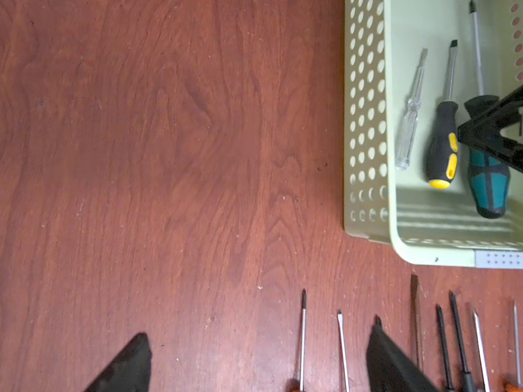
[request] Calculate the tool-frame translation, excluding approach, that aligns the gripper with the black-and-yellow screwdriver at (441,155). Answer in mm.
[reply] right 172, then down 32
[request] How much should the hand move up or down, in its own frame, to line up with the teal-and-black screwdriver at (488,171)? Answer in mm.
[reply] down 42
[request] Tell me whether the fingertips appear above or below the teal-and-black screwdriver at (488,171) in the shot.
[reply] below
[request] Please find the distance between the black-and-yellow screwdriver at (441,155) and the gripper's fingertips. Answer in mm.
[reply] 266
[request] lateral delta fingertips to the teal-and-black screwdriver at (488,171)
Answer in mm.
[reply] right 213
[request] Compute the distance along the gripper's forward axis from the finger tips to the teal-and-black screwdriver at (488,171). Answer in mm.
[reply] 187
